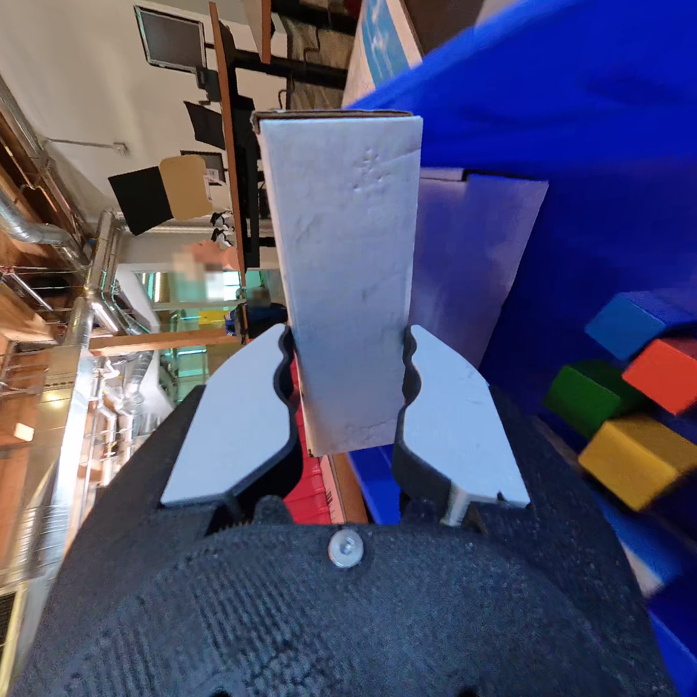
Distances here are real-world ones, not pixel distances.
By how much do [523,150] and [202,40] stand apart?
2.411 m

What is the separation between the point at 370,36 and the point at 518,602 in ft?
1.536

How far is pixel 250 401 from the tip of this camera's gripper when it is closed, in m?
0.070

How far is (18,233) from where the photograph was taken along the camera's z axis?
2.770 metres

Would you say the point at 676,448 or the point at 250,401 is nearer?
the point at 250,401

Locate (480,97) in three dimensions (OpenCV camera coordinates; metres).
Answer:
(0.044, -0.084, 0.097)

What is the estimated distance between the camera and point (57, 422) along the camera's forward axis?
113.75 inches

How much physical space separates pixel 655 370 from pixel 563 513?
0.092m

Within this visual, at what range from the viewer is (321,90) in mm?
2610

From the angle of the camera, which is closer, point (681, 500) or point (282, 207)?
point (282, 207)

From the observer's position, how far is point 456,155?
15.9 centimetres

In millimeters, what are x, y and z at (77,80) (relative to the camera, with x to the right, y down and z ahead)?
(-2869, -2834, 3096)

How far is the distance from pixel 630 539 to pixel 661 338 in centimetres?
8.1

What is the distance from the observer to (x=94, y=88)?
10.424 feet

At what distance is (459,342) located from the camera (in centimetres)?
20.0

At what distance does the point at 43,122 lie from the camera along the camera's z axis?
130.93 inches

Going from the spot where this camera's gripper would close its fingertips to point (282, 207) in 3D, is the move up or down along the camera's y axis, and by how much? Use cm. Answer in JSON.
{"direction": "up", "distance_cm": 3.9}

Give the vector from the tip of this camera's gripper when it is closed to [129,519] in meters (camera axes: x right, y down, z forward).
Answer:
(-0.042, 0.042, -0.087)

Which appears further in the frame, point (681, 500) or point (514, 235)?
point (514, 235)

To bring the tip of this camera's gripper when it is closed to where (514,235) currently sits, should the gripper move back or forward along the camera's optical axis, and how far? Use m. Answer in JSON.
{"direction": "forward", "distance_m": 0.024}

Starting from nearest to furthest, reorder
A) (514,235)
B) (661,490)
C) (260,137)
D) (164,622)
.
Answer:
(164,622), (260,137), (661,490), (514,235)

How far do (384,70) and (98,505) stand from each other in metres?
0.408

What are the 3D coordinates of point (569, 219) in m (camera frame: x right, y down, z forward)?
(0.114, -0.067, 0.151)

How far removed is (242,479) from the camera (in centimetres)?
6.4

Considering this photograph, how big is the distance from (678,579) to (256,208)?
6.263 feet

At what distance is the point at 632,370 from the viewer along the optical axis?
116 millimetres

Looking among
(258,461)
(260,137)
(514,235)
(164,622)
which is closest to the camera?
(164,622)
